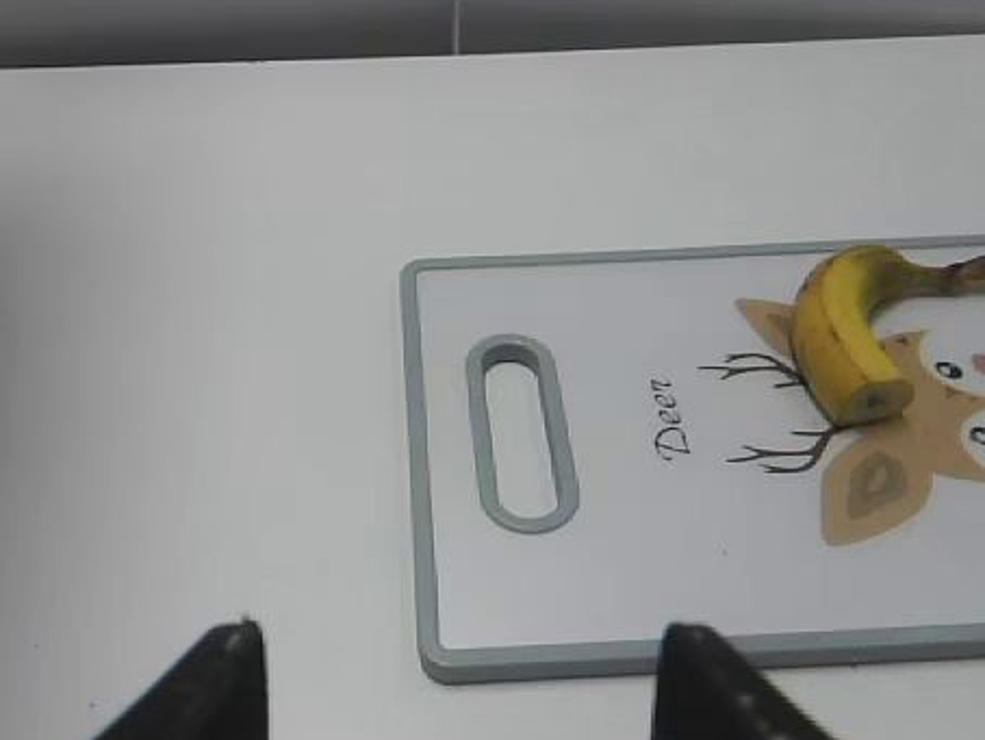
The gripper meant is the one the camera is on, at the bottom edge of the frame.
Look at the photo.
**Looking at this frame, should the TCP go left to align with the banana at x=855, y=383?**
No.

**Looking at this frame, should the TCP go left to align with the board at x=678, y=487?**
No.

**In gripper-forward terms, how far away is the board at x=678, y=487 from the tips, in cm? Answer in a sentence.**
The along-axis distance from the fingertips to the board at x=678, y=487 works out to 30 cm.

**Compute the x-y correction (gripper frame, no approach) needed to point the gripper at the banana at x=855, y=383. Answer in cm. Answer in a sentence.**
To line the gripper up with the banana at x=855, y=383 in its own frame, it should move 17 cm right and 7 cm down.

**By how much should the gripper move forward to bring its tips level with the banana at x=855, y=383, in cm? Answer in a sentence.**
The forward distance from the fingertips along the approach axis to the banana at x=855, y=383 is 32 cm.

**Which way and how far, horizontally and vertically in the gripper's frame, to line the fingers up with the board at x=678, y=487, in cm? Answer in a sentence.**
The alignment correction needed for the board at x=678, y=487 in the tool frame is 9 cm right and 11 cm down.

